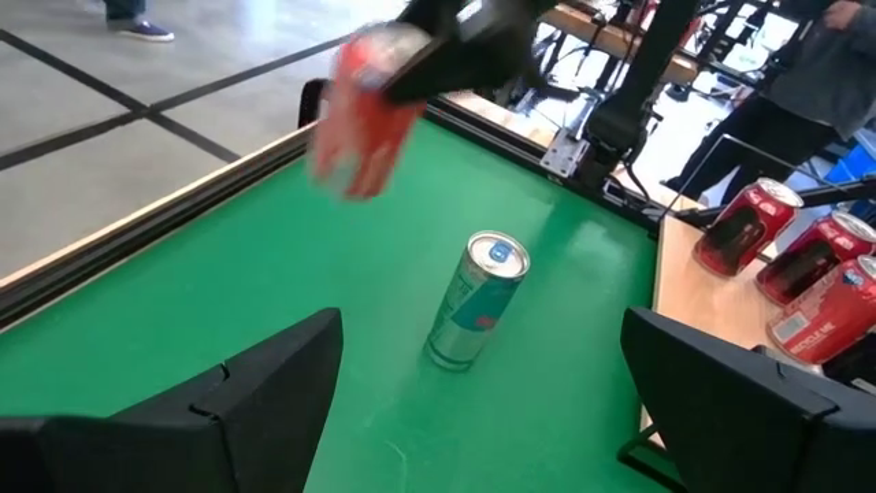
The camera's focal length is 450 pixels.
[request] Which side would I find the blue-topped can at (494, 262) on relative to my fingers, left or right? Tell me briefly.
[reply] Right for the blue-topped can at (494, 262).
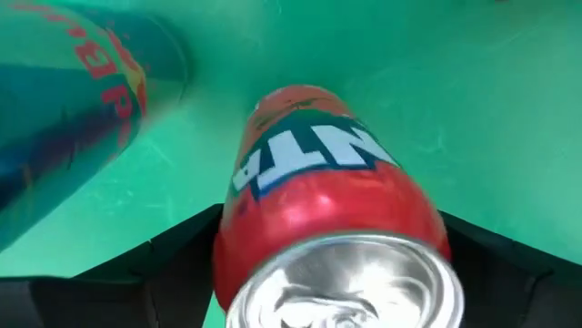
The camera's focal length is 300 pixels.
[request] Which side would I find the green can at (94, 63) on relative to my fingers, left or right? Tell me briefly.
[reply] Left for the green can at (94, 63).
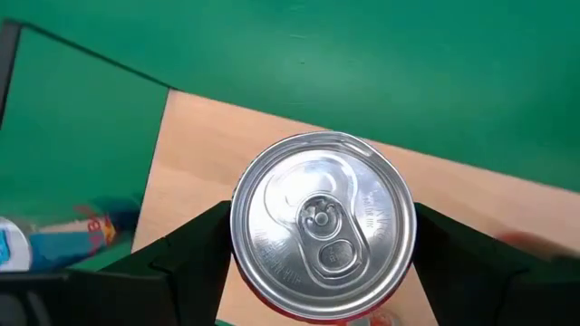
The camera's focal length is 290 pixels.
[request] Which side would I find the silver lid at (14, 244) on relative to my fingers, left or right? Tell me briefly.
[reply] Left for the silver lid at (14, 244).
